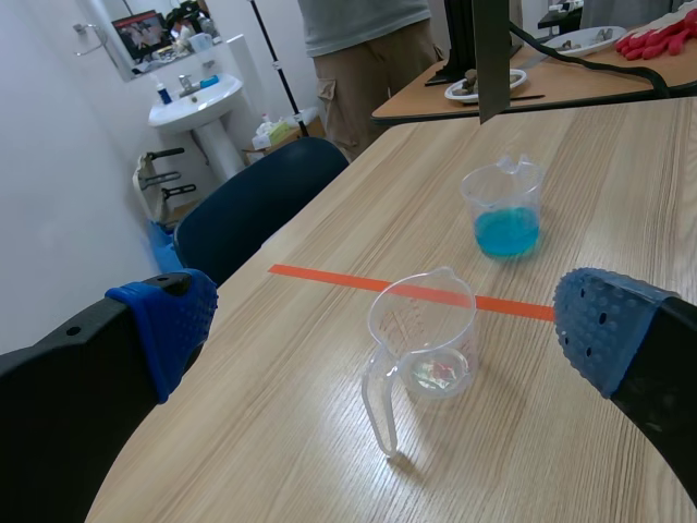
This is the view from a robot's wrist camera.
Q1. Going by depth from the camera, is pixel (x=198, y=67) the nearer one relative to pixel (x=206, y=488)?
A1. No

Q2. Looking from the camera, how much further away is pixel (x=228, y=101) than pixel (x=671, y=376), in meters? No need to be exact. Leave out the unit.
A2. 2.2

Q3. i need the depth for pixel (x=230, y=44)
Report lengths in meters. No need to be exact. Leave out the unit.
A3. 2.2

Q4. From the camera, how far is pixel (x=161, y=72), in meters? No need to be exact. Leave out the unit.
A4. 2.4

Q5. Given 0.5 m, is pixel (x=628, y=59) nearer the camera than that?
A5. No

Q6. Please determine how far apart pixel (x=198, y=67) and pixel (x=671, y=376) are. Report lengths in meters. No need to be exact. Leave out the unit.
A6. 2.8

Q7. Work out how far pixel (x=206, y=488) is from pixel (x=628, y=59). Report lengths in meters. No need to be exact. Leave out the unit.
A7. 1.1

